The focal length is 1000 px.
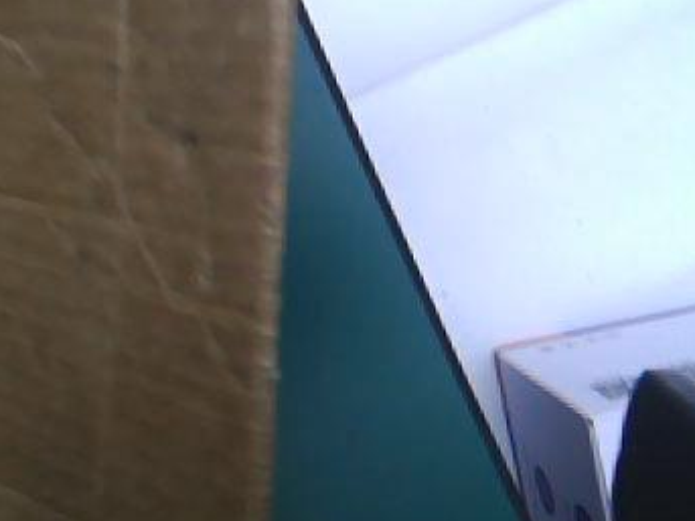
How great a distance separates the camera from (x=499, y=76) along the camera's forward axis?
10.44 inches

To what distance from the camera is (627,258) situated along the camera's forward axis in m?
0.28

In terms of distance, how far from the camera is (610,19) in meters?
0.27

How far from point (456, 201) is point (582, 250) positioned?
3.6 centimetres

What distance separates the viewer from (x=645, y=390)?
121 millimetres

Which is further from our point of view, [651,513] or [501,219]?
[501,219]

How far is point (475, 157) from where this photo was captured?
0.27 m

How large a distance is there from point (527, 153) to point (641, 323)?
5.4 centimetres

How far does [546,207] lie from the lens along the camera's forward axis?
0.27m

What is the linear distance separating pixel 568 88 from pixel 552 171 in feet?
0.07

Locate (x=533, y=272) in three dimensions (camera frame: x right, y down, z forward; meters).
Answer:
(0.049, 0.003, 0.273)

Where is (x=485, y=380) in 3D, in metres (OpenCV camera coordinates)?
(0.036, 0.031, 0.275)

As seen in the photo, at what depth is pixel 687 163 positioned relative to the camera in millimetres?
275

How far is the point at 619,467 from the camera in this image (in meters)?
0.13

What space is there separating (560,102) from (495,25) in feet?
0.09
